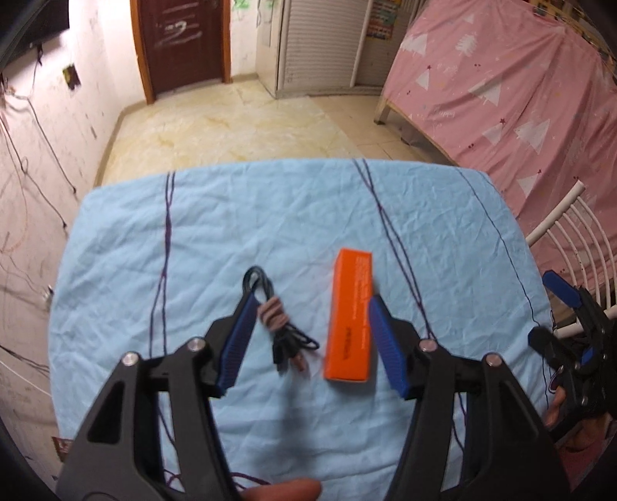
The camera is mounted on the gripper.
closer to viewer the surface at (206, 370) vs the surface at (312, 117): the surface at (206, 370)
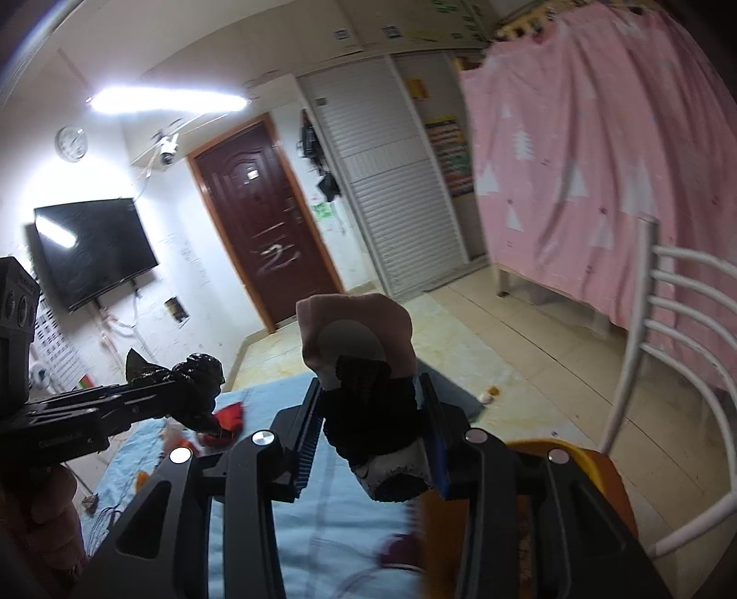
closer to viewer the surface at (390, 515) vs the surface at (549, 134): the surface at (390, 515)
